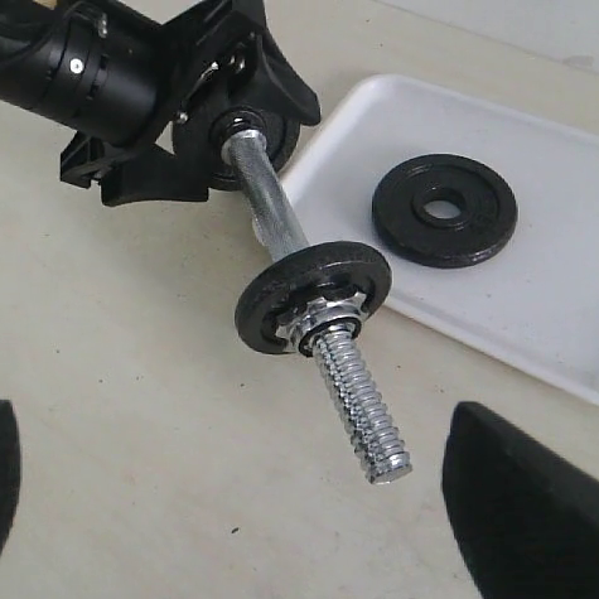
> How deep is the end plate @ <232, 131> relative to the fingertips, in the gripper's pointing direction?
32.4 centimetres
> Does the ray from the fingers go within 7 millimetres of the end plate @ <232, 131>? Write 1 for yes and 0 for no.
0
